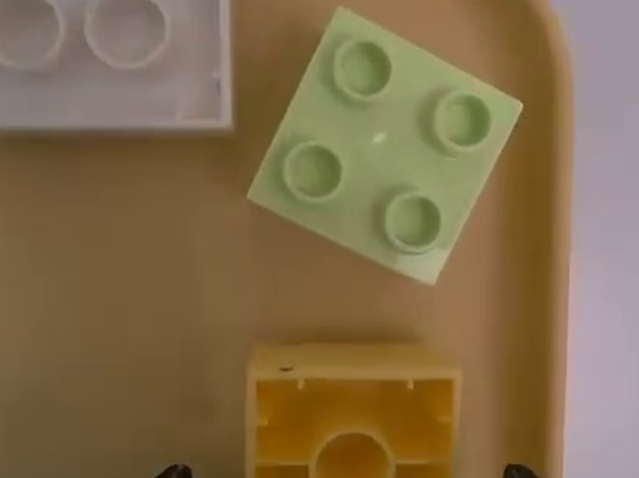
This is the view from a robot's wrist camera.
2 inches: is the pale green block at (386, 147) farther than that from the camera? Yep
In the actual world, the spot at (463, 338) is how far from the pale green block at (386, 147)? They're about 1.6 inches apart.
Can you estimate how far the white block at (27, 23) is from the spot at (60, 290)? 1.7 inches
What's the range from the camera to the white block at (27, 23)? That's 3.9 inches.
Find the real distance, not the image one, between the spot at (224, 68) and the spot at (264, 375). They're about 1.9 inches apart.
